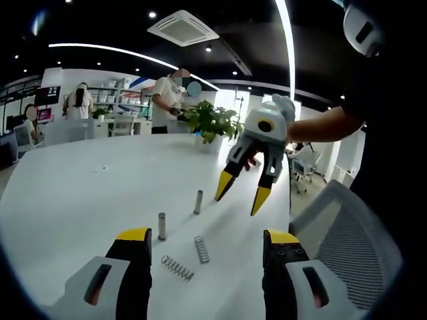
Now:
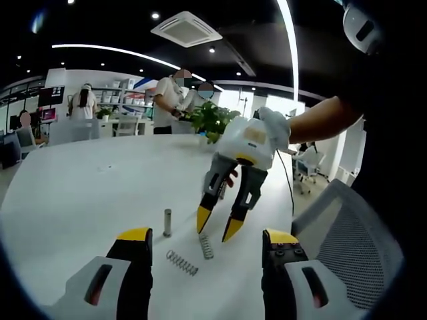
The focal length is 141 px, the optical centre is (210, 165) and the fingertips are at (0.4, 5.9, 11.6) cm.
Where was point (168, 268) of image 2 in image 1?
[163, 272]
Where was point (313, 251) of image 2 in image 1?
[312, 252]
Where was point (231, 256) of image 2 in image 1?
[229, 258]
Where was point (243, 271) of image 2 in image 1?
[242, 273]
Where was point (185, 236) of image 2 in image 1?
[180, 240]
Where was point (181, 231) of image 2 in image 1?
[177, 235]
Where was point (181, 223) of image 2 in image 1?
[177, 226]
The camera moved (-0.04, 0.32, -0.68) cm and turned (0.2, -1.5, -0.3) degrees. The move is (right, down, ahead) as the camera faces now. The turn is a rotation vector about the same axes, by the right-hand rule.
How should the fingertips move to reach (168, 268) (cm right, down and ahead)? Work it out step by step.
In image 1: (163, 272)
Lens distortion: too large to triangulate
Estimated depth: about 16.2 cm
Right of the camera: about -6.2 cm
Down from the camera: about 15.2 cm
From the fingertips = (right, down, depth) - fingertips = (-6.2, 15.2, 16.2) - (0.4, 5.9, 11.6) = (-6.6, 9.3, 4.6) cm
Would the fingertips close on that exact spot? no
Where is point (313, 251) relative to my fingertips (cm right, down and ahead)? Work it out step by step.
In image 1: (312, 252)
Lens distortion: too large to triangulate
Estimated depth: about 18.1 cm
Right of the camera: about 20.4 cm
Down from the camera: about 16.9 cm
From the fingertips = (right, down, depth) - fingertips = (20.4, 16.9, 18.1) - (0.4, 5.9, 11.6) = (20.0, 11.0, 6.5) cm
Would the fingertips close on that exact spot? no
